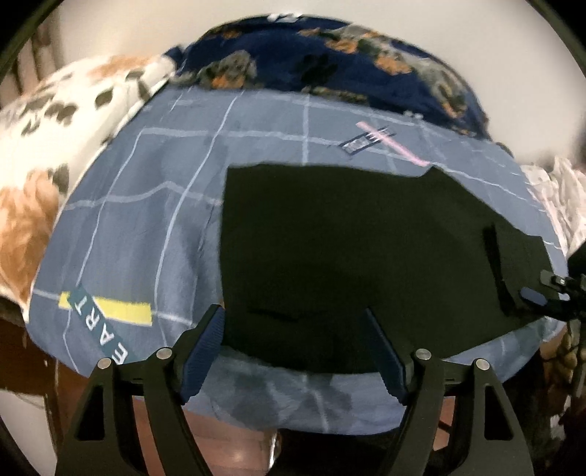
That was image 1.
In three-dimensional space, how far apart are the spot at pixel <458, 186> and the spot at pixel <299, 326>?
29.3cm.
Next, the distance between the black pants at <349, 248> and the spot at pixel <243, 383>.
13.3cm.
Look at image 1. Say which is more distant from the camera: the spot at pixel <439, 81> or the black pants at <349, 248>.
The spot at pixel <439, 81>.
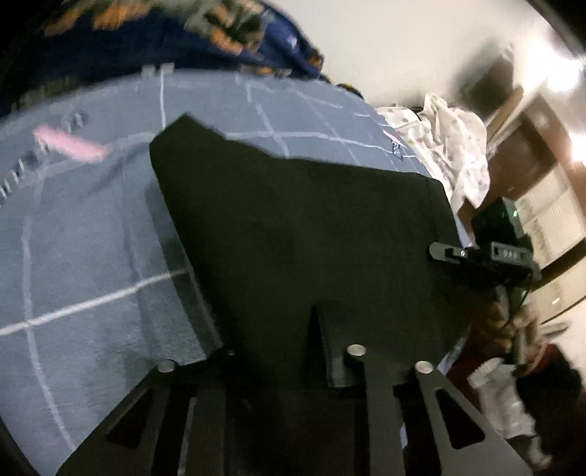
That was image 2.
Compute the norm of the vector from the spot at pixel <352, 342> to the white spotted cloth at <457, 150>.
101.9cm.
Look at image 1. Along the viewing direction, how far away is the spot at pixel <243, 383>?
13.5cm.
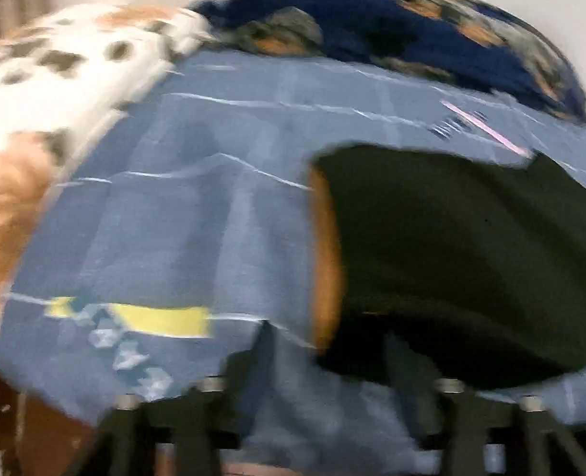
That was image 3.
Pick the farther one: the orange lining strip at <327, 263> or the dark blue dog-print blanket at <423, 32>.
The dark blue dog-print blanket.
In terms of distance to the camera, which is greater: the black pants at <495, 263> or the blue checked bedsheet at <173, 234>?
The blue checked bedsheet.
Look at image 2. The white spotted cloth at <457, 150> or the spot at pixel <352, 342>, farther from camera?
The white spotted cloth at <457, 150>.
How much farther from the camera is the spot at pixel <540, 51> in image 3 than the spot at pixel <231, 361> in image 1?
17.2cm.
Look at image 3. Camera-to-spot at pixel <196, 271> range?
17.6cm.
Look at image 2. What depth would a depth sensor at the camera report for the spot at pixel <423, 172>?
45.8cm.
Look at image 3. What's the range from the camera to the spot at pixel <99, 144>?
26.4cm.
